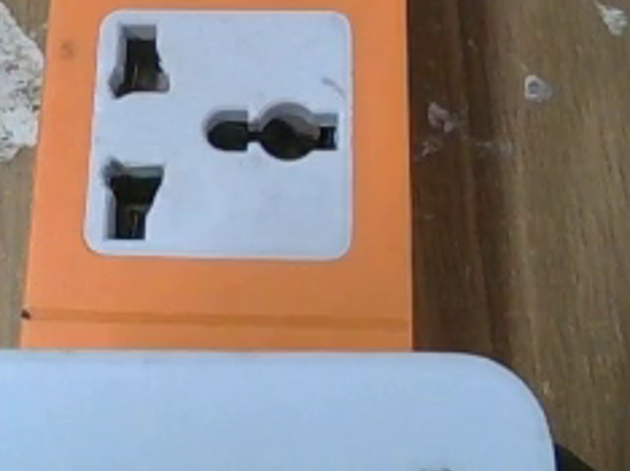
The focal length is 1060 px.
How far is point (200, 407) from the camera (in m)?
0.077
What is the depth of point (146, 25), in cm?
14.3
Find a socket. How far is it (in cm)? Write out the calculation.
Pixel: (227, 162)
Opposite edges: (92, 135), (351, 135)
Apparent size = 351 - 92 = 259 px
Actual size ~ 3.3 cm
Distance = focal length * actual size / apparent size = 1060 * 3.3 / 259 = 13.5 cm
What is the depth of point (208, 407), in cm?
7.7
